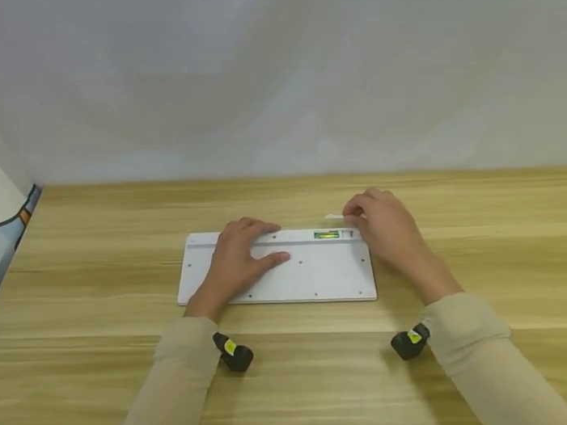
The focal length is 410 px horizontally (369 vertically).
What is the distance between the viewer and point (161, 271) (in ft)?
2.10

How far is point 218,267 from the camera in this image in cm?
56.7

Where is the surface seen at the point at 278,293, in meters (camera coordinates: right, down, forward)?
(-0.007, 0.128, 0.600)

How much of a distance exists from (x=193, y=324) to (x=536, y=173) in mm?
598

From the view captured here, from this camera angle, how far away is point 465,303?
17.95 inches

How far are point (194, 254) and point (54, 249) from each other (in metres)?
0.23

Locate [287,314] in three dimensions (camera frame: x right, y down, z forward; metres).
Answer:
(0.005, 0.156, 0.586)

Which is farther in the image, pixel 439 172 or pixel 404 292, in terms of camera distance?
pixel 439 172

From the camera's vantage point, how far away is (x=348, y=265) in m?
0.62

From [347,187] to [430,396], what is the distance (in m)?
0.34

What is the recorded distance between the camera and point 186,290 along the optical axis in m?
0.60

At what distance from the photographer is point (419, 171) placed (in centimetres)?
69.2

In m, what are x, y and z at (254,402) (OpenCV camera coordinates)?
(-0.036, 0.257, 0.523)

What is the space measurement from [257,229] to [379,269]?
19.1 cm

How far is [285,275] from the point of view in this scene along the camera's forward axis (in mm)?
611

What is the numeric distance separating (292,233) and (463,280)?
0.842 feet

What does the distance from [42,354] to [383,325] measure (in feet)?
1.54

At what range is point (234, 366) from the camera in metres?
0.53

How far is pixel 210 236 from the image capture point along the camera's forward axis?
0.64 metres
